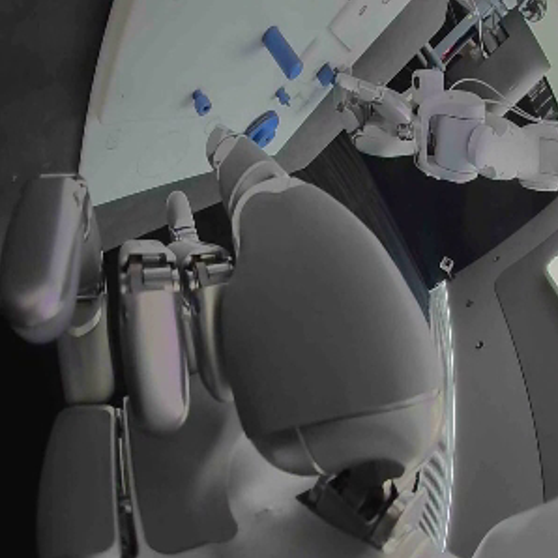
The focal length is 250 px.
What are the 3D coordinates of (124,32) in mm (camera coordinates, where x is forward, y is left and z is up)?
(84, 78, 97)

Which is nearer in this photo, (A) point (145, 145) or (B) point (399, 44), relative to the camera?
(A) point (145, 145)

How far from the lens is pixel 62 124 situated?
0.116 meters

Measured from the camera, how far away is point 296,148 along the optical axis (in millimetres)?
567

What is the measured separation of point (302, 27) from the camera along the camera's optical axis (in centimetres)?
19.0

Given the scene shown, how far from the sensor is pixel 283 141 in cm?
45.2

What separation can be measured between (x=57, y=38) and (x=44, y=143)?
70 millimetres

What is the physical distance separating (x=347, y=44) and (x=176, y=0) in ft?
0.865

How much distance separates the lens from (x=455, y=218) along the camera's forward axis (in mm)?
2574

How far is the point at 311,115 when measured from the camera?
0.441m

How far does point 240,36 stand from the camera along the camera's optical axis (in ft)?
0.472

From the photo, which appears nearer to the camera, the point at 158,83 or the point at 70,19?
the point at 70,19

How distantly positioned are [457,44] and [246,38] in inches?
66.42

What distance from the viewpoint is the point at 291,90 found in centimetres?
29.5

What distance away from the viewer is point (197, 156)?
277mm

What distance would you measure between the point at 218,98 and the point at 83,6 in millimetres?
134

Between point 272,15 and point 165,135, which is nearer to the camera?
point 272,15

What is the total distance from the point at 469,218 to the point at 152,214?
3.256 metres

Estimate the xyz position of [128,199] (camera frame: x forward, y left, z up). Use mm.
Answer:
(255, 178, 70)

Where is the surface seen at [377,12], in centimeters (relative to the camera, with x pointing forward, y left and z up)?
(23.5, -13.9, 26.7)

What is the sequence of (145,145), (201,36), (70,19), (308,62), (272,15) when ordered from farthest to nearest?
(308,62)
(145,145)
(272,15)
(201,36)
(70,19)

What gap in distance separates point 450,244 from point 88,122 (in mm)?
3432

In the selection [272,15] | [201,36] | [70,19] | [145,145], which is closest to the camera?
[70,19]
